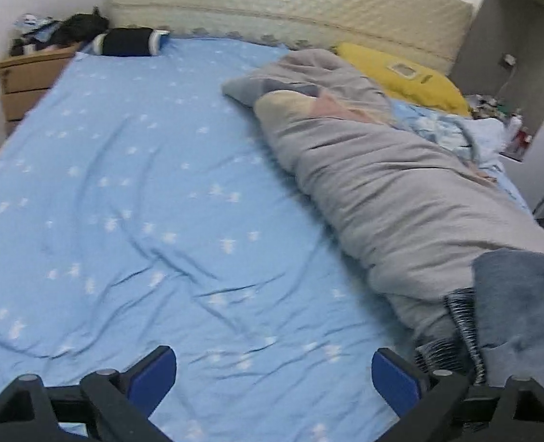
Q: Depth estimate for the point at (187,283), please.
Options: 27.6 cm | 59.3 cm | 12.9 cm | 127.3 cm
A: 59.3 cm
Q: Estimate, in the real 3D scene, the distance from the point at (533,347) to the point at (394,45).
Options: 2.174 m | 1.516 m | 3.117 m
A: 1.516 m
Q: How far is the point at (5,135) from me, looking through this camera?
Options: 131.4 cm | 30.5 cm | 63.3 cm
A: 131.4 cm
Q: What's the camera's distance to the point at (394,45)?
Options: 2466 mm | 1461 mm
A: 1461 mm
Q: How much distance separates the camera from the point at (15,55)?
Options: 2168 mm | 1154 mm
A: 1154 mm
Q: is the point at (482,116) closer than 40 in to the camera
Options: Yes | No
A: No
